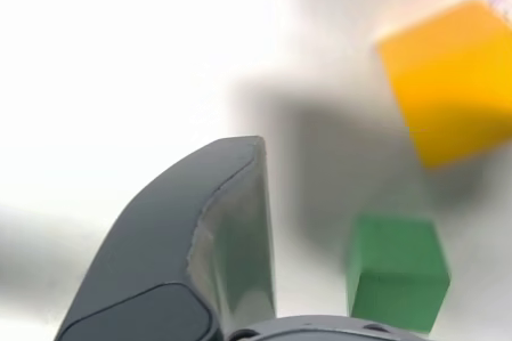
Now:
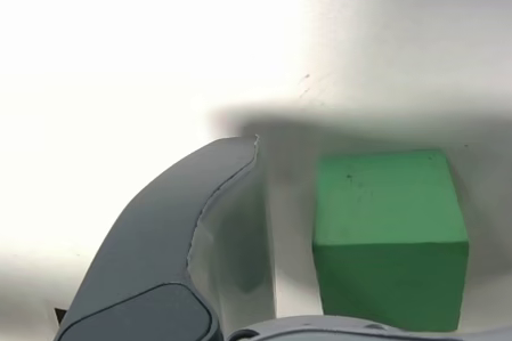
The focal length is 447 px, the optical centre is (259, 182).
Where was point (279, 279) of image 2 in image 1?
[298, 294]
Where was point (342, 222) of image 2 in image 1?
[378, 261]
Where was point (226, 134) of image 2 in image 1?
[298, 191]
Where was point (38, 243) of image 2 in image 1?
hidden
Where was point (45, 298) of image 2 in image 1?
hidden
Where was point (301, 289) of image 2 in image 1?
[311, 302]
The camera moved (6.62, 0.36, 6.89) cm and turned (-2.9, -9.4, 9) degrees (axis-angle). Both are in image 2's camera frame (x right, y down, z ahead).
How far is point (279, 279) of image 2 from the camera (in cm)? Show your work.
In image 1: (298, 294)
Lens distortion: small
Without the rotation = (298, 294) rotated by (2.9, 9.4, -9) degrees = (388, 260)
Disparity in x = 388 − 279 = 109 px
Pixels from centre = 388 − 259 = 129 px
Depth = (focal length × move right − pixels from centre × move ahead) ÷ disparity = (447 × 6.62 − 129 × 6.89) ÷ 109 = (2959.14 − 888.81) ÷ 109 = 2070.33 ÷ 109 = 19.0 cm
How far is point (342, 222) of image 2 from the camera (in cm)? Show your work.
In image 1: (378, 261)
Lens distortion: small
Without the rotation = (378, 261) rotated by (2.9, 9.4, -9) degrees = (470, 215)
Disparity in x = 470 − 342 = 128 px
Pixels from centre = 470 − 259 = 211 px
Depth = (focal length × move right − pixels from centre × move ahead) ÷ disparity = (447 × 6.62 − 211 × 6.89) ÷ 128 = (2959.14 − 1453.79) ÷ 128 = 1505.35 ÷ 128 = 11.8 cm
